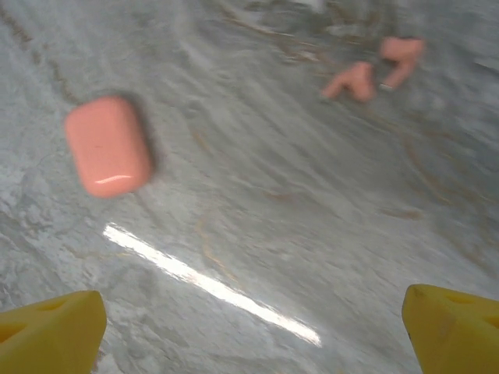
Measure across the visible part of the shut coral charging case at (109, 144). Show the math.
Real size ≈ 6.0 cm
Opposite edges: (95, 99), (126, 193)
Apparent size = √((126 - 95)² + (193 - 99)²) = 99 px
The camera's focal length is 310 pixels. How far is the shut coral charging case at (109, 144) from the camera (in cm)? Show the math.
Distance from the camera = focal length · real size / apparent size = 310 · 6.0 / 99 = 18.8 cm
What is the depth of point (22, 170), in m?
0.205
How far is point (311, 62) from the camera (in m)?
0.190
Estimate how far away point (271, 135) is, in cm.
19.4
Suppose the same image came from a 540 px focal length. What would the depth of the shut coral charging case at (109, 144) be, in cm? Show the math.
Distance from the camera = focal length · real size / apparent size = 540 · 6.0 / 99 = 32.7 cm
